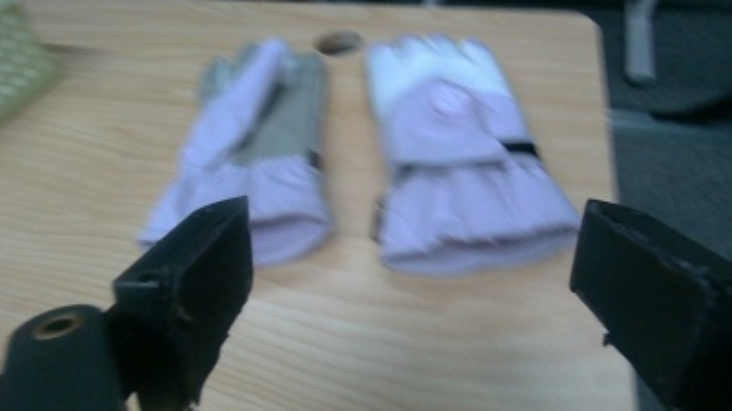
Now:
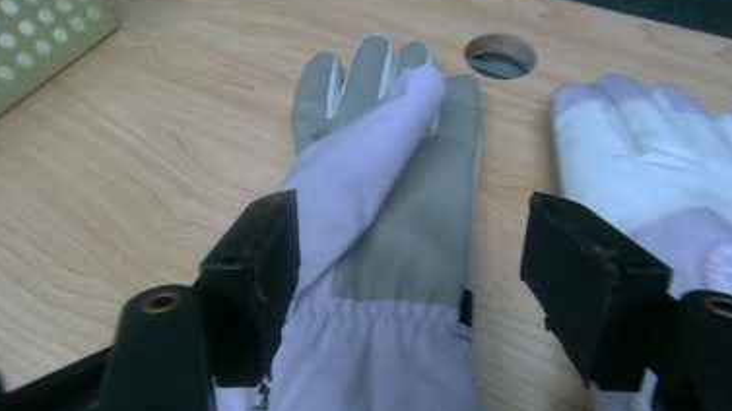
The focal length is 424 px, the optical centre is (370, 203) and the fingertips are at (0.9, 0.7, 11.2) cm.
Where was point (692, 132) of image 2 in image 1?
[438, 49]
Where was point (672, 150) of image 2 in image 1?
[425, 58]
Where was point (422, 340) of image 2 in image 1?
[283, 172]
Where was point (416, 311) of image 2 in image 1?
[279, 161]
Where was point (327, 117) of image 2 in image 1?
[216, 86]
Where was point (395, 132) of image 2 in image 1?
[257, 76]
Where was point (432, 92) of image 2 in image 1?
[276, 52]
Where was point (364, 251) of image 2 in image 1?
[251, 145]
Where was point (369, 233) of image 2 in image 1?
[254, 136]
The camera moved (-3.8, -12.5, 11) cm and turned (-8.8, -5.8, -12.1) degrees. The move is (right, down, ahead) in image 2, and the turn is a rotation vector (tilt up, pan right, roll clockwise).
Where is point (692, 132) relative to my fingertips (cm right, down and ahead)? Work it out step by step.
In image 1: (438, 49)
Lens distortion: small
Without the rotation = (438, 49) rotated by (8.8, 5.8, 12.1) degrees = (531, -10)
Disparity in x = 531 - 692 = -161 px
Pixels from centre = 531 - 370 = 161 px
Depth = (focal length * move right - pixels from centre * move ahead) / disparity = (424 * (-3.8) - 161 * 11) / (-161) = (-1611.2 - 1771) / (-161) = -3382.2 / (-161) = 21.0 cm
Right of the camera ≈ 16.2 cm
Down from the camera ≈ -3.5 cm
Offset = (right, down, depth) - fingertips = (16.2, -3.5, 21.0) - (0.9, 0.7, 11.2) = (15.3, -4.2, 9.8) cm
Between the fingers? no
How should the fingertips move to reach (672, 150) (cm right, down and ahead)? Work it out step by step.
In image 1: (425, 58)
Lens distortion: small
Without the rotation = (425, 58) rotated by (8.8, 5.8, 12.1) degrees = (514, -2)
Disparity in x = 514 - 672 = -158 px
Pixels from centre = 514 - 370 = 144 px
Depth = (focal length * move right - pixels from centre * move ahead) / disparity = (424 * (-3.8) - 144 * 11) / (-158) = (-1611.2 - 1584) / (-158) = -3195.2 / (-158) = 20.2 cm
Right of the camera ≈ 14.6 cm
Down from the camera ≈ -2.6 cm
Offset = (right, down, depth) - fingertips = (14.6, -2.6, 20.2) - (0.9, 0.7, 11.2) = (13.7, -3.3, 9.0) cm
Between the fingers? no
